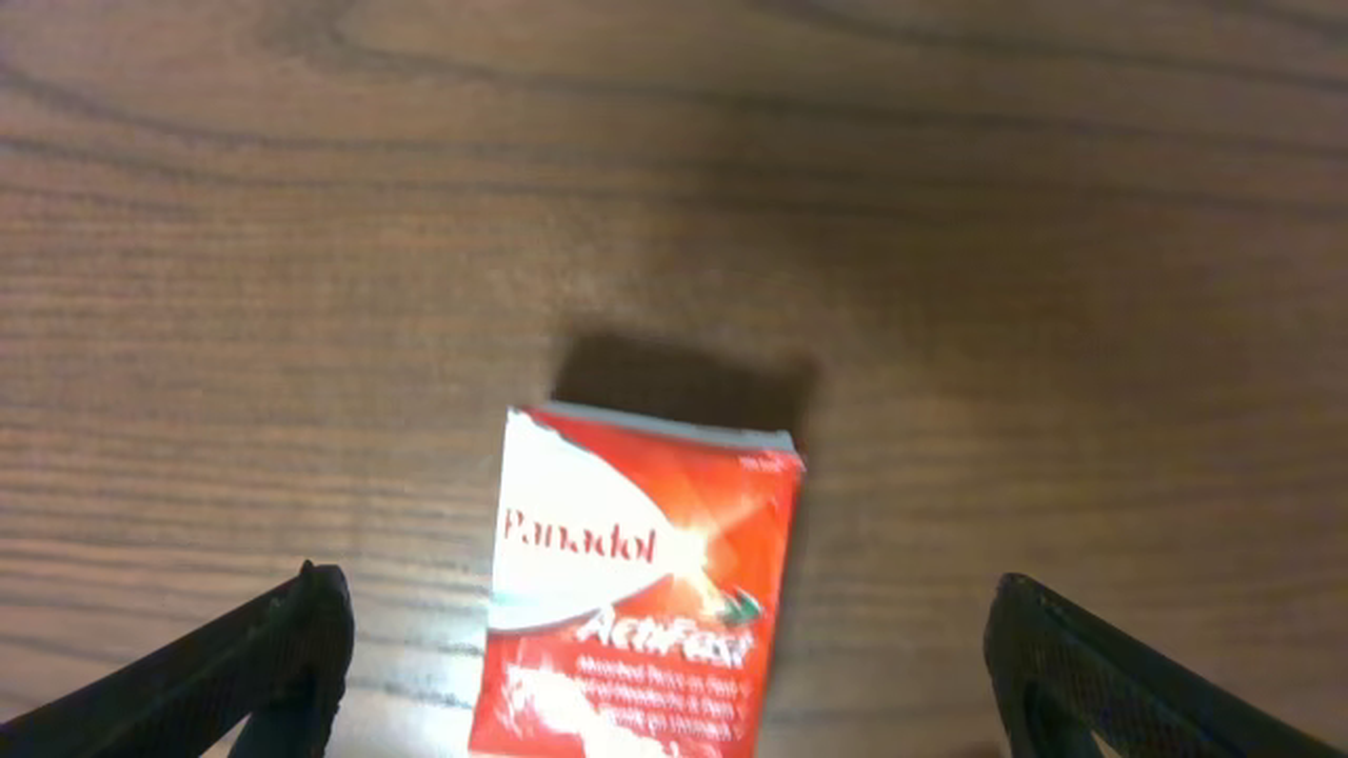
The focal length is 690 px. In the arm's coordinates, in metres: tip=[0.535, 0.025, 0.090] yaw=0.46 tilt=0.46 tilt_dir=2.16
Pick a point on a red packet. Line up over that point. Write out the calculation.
Red packet: pixel (647, 504)
Where the gripper would land: (686, 533)
Error right in the image ≈ -0.009 m
Error up in the image ≈ 0.007 m
Image right, in the arm's axes = (cos(yaw), sin(yaw)) = (cos(0.46), sin(0.46)) = (0.896, 0.444)
Image up, in the arm's axes = (-sin(yaw), cos(yaw)) = (-0.444, 0.896)
Move = error right × image right + error up × image up = -0.009 × (0.896, 0.444) + 0.007 × (-0.444, 0.896) = (-0.011, 0.002) m
Target = tip + move = (0.535, 0.025) + (-0.011, 0.002) = (0.524, 0.027) m
Distance to move = √((-0.011)² + 0.002²) = 0.011 m
Lined up before the move (within 0.02 m)? 0.011 < 0.02, so yes
